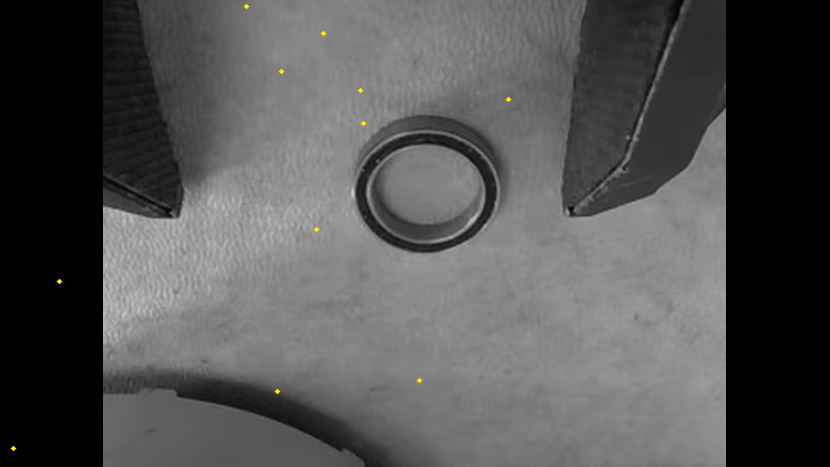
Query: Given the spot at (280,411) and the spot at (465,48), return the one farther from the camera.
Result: the spot at (280,411)
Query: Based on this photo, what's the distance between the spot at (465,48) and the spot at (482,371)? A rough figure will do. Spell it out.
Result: six centimetres
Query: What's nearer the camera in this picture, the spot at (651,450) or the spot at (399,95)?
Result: the spot at (399,95)
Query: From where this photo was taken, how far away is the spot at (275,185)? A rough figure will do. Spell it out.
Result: ten centimetres
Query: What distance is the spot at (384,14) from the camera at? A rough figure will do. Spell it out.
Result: nine centimetres
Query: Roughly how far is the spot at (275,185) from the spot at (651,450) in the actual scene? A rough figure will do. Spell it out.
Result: nine centimetres
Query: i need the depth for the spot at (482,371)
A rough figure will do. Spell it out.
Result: twelve centimetres
